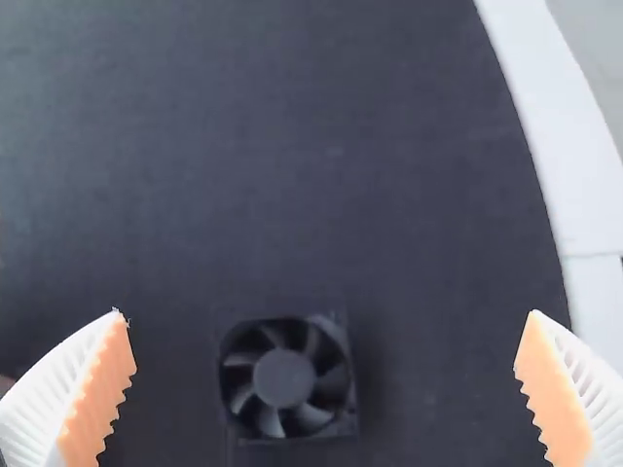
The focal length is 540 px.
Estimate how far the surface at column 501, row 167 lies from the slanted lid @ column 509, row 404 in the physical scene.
The camera can't see the slanted lid from here.

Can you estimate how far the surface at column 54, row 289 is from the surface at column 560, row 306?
approx. 437 millimeters

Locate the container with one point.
I can't find the container in this picture.

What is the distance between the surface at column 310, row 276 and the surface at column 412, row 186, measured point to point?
approx. 124 millimeters

